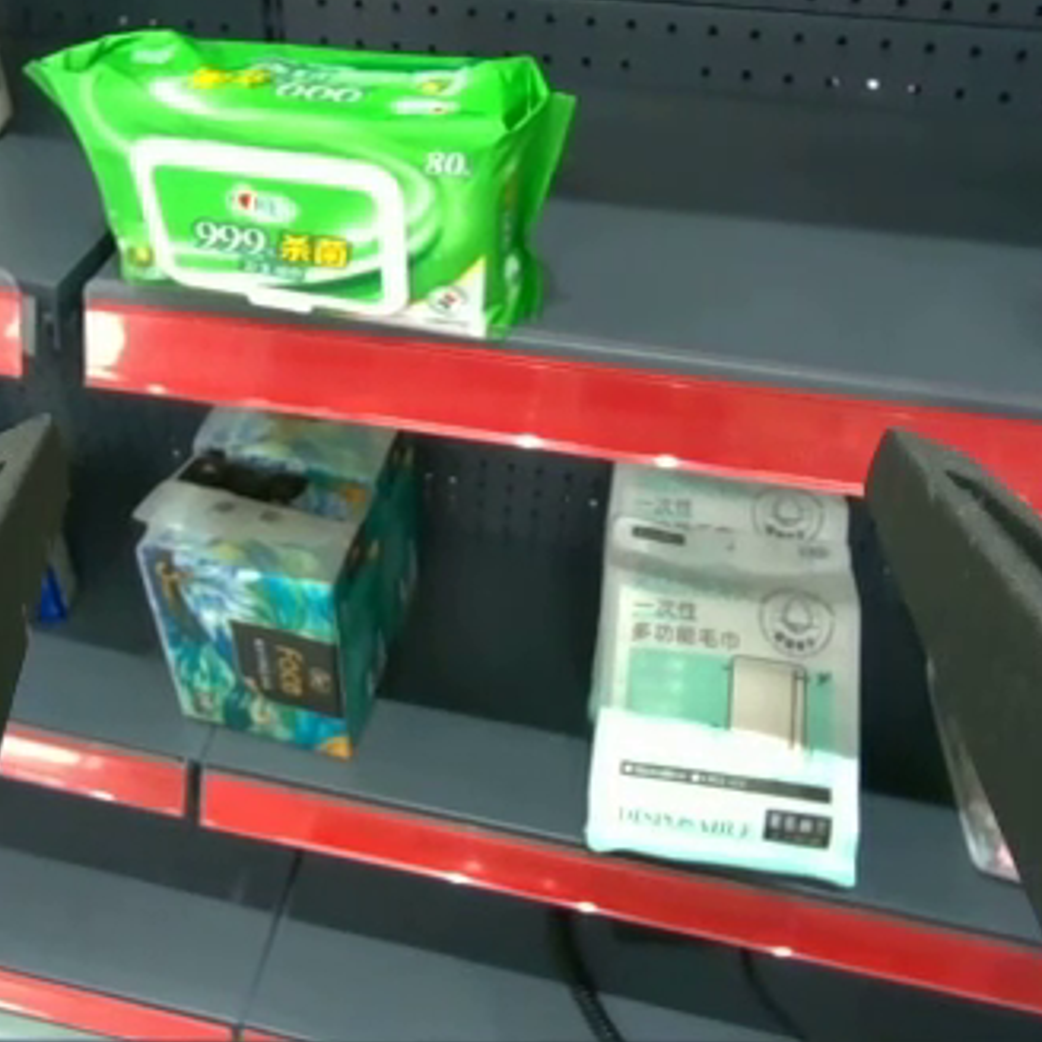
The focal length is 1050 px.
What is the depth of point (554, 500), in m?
0.880
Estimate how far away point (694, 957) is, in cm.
98.6
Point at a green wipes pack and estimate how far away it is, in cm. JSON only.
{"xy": [322, 176], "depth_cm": 39.5}
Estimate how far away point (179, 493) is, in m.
0.660
